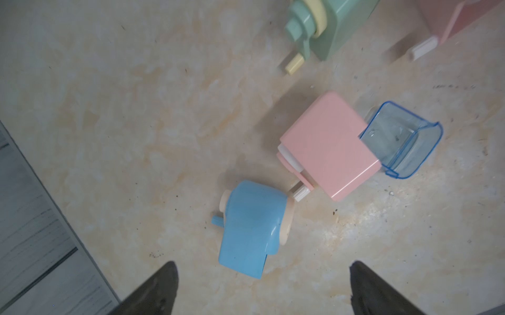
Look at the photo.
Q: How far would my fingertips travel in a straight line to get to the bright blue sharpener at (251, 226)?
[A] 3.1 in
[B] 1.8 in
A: A
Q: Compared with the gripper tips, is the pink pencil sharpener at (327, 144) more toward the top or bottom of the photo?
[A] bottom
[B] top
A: B
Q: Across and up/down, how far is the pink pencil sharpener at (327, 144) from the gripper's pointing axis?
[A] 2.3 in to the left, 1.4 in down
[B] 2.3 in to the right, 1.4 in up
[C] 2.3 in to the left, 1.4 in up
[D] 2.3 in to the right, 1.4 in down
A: B
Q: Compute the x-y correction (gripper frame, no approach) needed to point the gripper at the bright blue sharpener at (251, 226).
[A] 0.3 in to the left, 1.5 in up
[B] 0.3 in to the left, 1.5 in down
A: B
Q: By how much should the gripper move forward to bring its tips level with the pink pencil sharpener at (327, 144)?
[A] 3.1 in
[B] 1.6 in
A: A
